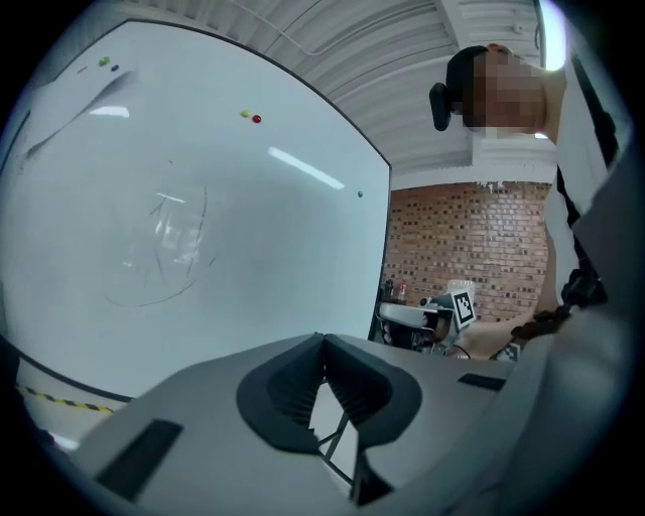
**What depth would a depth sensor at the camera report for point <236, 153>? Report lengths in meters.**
0.254 m

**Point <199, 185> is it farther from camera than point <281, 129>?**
no

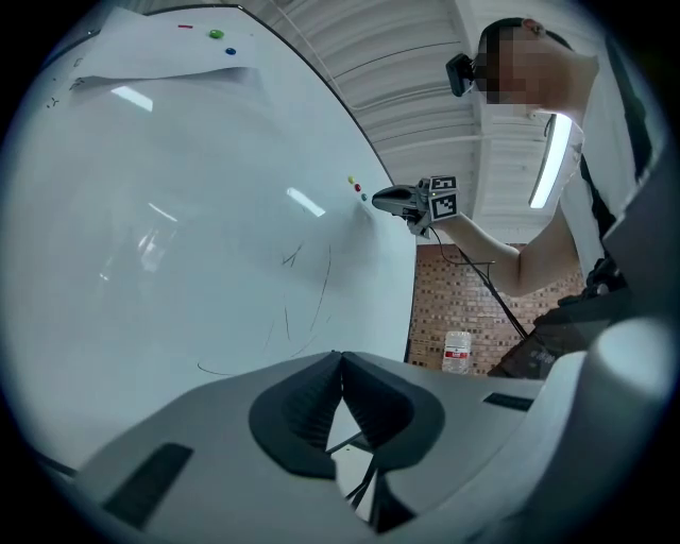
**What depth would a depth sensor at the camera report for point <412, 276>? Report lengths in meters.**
0.789 m

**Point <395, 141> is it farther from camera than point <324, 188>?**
yes

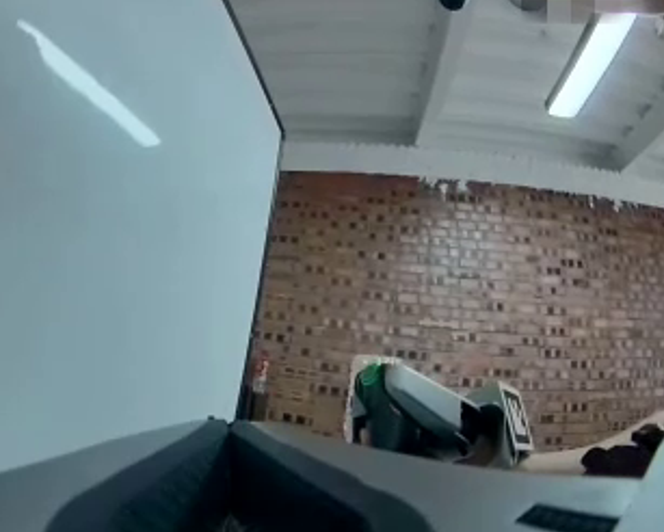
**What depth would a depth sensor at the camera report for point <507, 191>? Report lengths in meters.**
2.322 m

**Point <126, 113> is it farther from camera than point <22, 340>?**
yes

